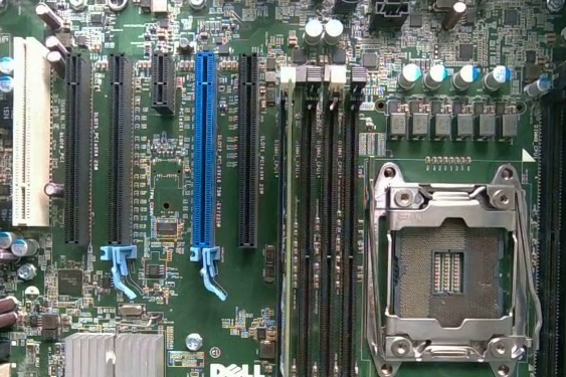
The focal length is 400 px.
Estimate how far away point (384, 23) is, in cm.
18.8
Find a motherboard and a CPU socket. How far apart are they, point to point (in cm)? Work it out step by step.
Motherboard: pixel (232, 193), depth ~ 19.5 cm
CPU socket: pixel (448, 242), depth ~ 19.0 cm
Gap in the image plane ~ 10.7 cm
Depth gap = 19.5 - 19.0 = 0.5 cm
Distance = sqrt(gap in the image plane**2 + depth gap**2) = sqrt(10.7**2 + 0.5**2) = 10.7 cm
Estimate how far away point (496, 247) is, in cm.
19.0
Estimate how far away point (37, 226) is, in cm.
19.6
